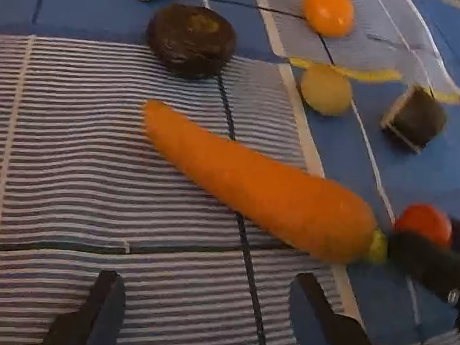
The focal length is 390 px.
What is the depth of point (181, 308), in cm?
12.9
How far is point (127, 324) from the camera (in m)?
0.121
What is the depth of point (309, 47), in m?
0.227
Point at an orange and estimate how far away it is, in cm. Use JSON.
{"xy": [326, 2], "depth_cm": 22.2}
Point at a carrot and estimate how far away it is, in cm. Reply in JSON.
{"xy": [319, 217], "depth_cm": 13.4}
